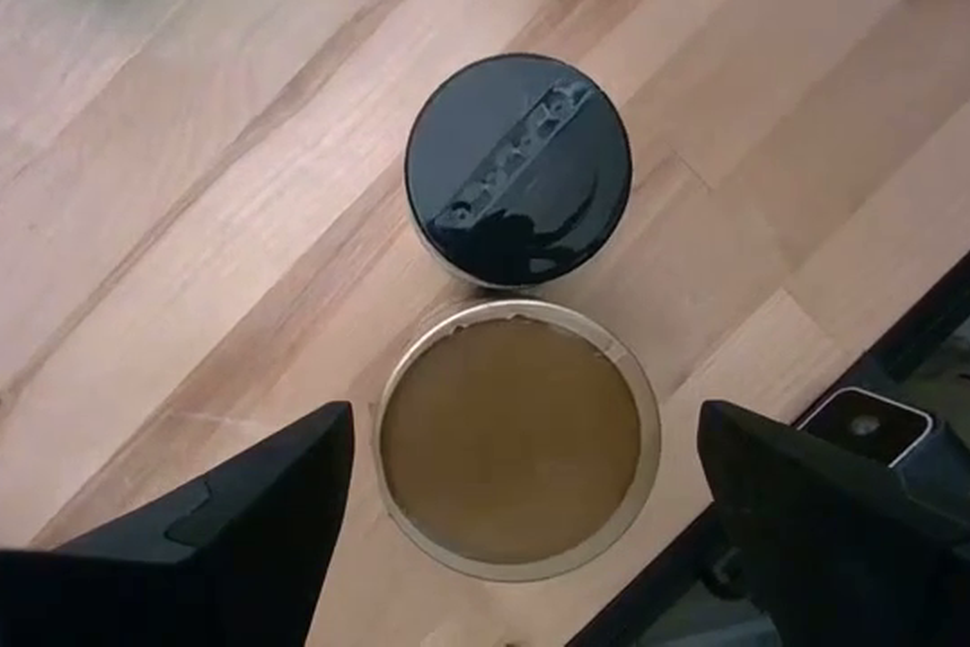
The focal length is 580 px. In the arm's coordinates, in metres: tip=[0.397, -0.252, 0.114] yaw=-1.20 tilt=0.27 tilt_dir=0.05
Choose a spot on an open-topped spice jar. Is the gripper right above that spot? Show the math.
Open-topped spice jar: at (516, 437)
Spot straight below the gripper: (512, 416)
Offset right in the image ≈ 0.000 m
Offset up in the image ≈ -0.004 m
Image right, in the arm's axes = (cos(yaw), sin(yaw)) = (cos(-1.20), sin(-1.20)) = (0.362, -0.932)
Image up, in the arm's axes = (-sin(yaw), cos(yaw)) = (0.932, 0.362)
Move = offset right × image right + offset up × image up = 0.000 × (0.362, -0.932) + (-0.004) × (0.932, 0.362) = (-0.004, -0.001) m
New position = tip + move = (0.397, -0.252) + (-0.004, -0.001) = (0.393, -0.253) m
Distance to move = √((-0.004)² + (-0.001)²) = 0.004 m
Lined up (within 0.02 m)? 0.004 < 0.02, so yes
